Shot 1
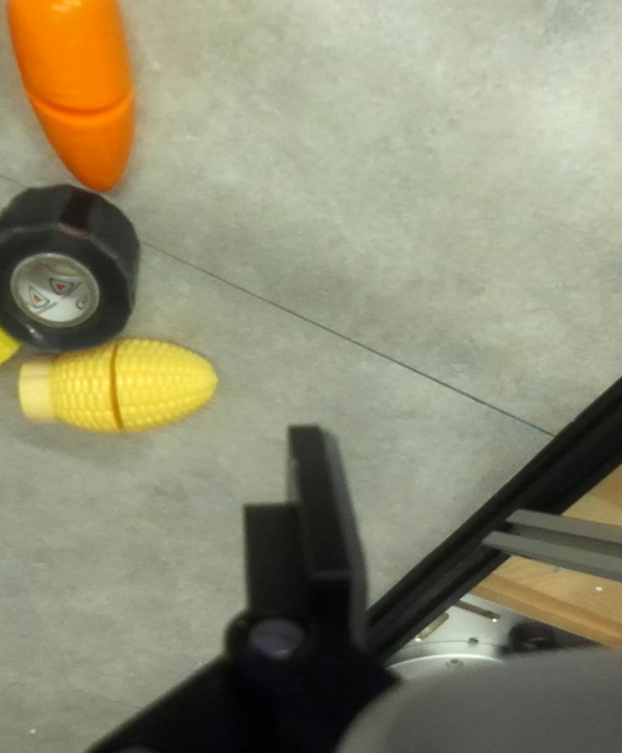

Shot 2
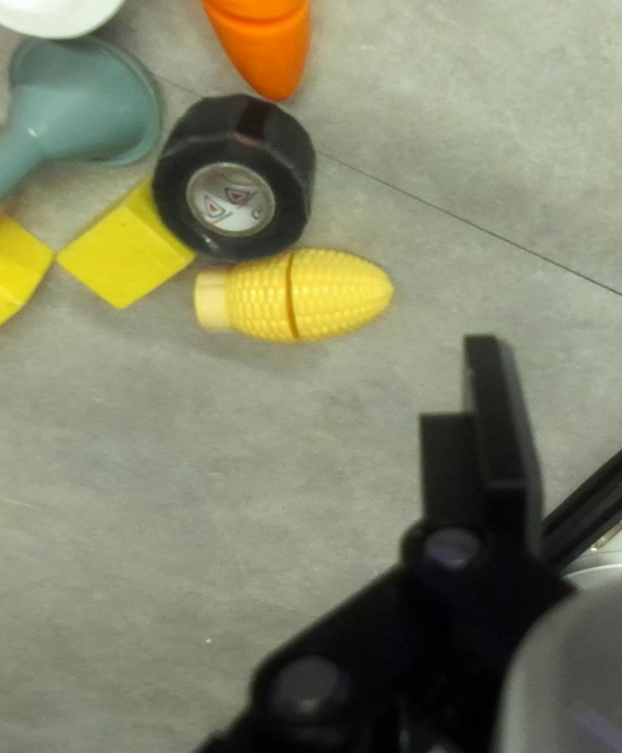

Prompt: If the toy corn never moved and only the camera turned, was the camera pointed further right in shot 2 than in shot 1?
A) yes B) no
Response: B

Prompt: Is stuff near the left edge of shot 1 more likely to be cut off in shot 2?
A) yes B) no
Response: B

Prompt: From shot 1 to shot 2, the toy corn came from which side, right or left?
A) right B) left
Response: B

